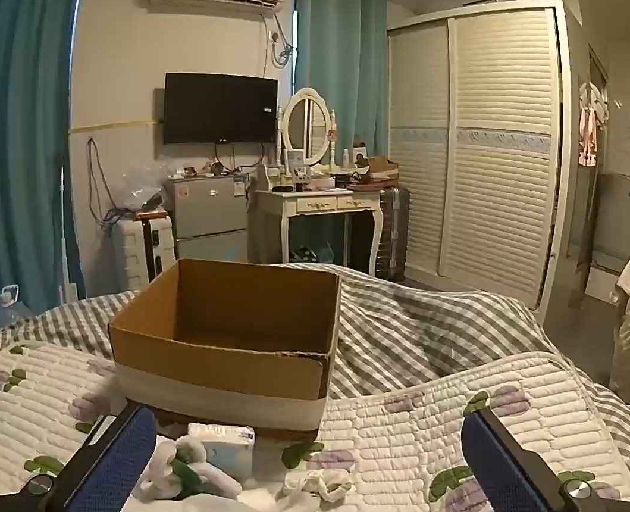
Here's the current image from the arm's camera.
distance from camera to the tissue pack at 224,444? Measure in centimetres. 24.6
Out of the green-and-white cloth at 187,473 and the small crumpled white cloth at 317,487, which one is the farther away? small crumpled white cloth
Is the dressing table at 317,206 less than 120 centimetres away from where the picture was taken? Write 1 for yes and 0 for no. 0
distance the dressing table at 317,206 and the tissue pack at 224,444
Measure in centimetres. 196.5
